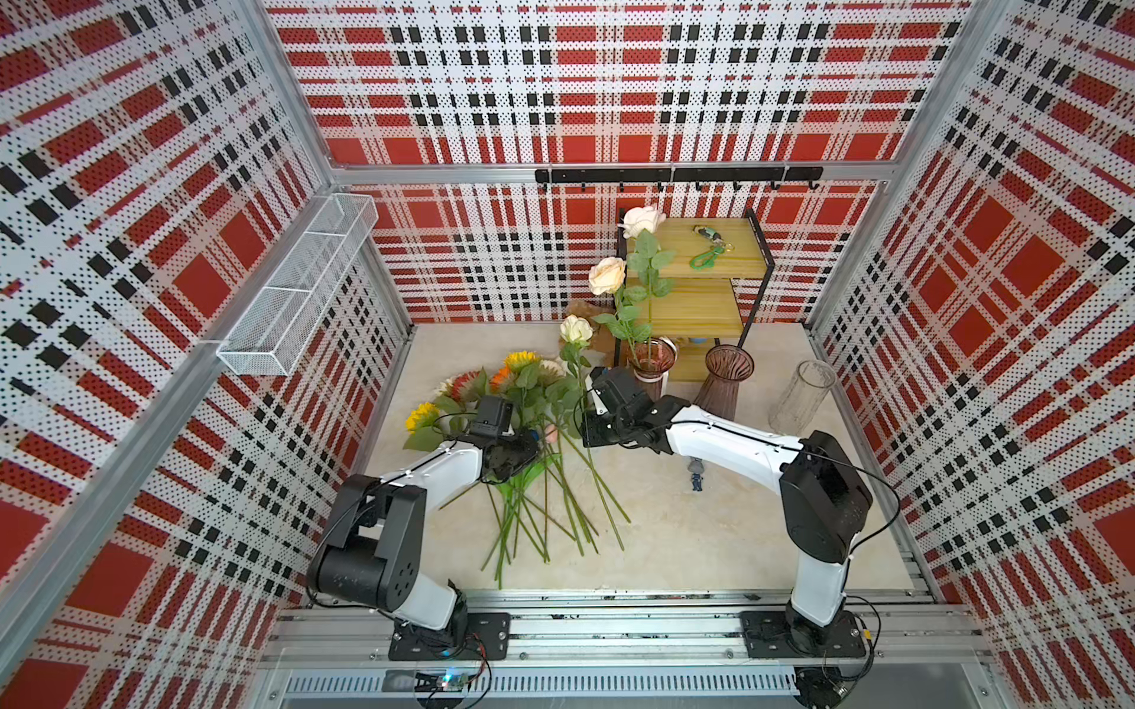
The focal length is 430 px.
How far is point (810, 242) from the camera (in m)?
1.082
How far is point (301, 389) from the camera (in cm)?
84.9
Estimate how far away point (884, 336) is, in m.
1.003
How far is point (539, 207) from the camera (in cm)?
100.5
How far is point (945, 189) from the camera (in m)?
0.823
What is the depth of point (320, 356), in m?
0.909
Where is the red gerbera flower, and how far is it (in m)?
(464, 387), 0.988 m
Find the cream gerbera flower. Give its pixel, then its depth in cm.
(445, 386), 103.1 cm
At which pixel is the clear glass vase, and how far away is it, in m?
(811, 383), 0.867 m
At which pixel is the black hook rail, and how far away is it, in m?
(735, 176), 0.913 m
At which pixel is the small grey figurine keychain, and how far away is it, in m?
(696, 467), 0.948 m
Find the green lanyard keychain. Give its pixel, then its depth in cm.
(704, 260), 87.4 cm
